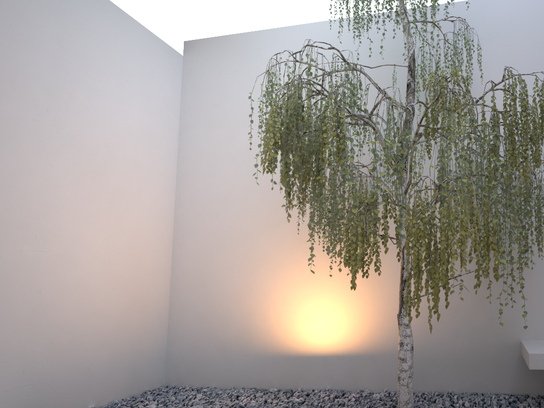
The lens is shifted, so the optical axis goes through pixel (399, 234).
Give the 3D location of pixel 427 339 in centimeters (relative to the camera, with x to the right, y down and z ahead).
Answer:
(26, 88, 371)

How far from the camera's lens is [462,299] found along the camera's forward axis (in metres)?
3.36

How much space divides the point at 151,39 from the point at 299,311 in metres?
2.85

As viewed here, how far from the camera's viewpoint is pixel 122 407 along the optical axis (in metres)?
3.37

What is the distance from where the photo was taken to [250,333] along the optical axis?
158 inches

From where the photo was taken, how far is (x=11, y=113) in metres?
2.85

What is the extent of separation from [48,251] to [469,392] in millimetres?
3264

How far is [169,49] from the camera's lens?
4321 millimetres

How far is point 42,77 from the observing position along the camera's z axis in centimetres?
306

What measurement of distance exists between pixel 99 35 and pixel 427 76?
105 inches

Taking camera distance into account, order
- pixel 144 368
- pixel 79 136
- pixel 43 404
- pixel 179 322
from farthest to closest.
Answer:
pixel 179 322 → pixel 144 368 → pixel 79 136 → pixel 43 404

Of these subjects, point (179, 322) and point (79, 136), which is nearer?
point (79, 136)

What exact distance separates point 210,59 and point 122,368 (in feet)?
9.72

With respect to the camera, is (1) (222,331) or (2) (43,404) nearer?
(2) (43,404)

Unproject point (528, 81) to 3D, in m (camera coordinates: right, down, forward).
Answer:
(1.09, -1.30, 3.79)

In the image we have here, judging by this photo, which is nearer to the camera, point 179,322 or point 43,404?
point 43,404

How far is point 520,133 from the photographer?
2679mm

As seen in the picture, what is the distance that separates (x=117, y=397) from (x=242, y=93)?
9.38 ft

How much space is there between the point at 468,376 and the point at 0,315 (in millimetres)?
3221

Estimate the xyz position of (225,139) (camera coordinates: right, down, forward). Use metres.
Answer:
(-1.68, -0.91, 4.30)

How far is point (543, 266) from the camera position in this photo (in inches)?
142

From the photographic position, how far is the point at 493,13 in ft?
12.9

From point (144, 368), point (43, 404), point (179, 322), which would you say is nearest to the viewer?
point (43, 404)
